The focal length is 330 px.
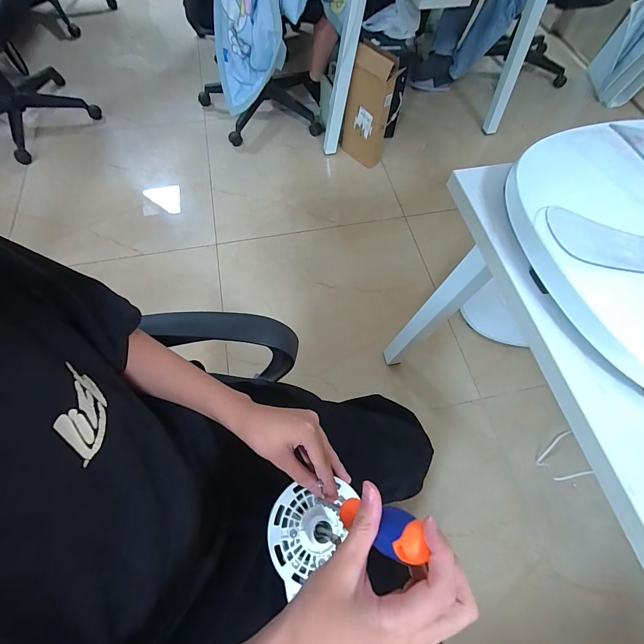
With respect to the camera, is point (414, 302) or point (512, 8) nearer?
point (414, 302)

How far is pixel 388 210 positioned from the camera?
139.1 cm

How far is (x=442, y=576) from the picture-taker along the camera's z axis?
0.695 feet

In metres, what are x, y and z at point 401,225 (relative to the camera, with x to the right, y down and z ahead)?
(0.329, -0.399, 1.350)

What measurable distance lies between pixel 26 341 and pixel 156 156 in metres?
1.607

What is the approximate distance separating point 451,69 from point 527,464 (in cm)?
172.1

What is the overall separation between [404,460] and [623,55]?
2.049 m

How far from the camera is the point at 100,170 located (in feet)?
4.654

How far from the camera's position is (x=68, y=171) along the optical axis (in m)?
1.387

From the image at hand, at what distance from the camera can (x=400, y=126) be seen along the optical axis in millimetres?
1664

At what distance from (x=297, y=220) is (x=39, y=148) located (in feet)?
3.701

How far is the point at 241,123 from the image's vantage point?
147.3 cm

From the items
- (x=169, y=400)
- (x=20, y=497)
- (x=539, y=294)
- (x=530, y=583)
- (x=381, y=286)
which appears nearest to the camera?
(x=20, y=497)

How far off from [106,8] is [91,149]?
3.470 ft

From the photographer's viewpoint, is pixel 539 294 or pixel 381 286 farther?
pixel 381 286

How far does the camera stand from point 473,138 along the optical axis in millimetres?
1654

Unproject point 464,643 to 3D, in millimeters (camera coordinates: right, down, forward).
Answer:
(349, 786, 795)

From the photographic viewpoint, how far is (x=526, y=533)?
0.879 m

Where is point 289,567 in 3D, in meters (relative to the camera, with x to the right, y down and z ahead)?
(-0.036, 0.271, 0.360)

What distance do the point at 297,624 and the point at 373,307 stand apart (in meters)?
0.991

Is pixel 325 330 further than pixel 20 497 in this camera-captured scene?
Yes

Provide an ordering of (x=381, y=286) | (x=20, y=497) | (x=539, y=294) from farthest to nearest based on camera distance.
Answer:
(x=381, y=286), (x=539, y=294), (x=20, y=497)

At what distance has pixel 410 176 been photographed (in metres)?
1.651
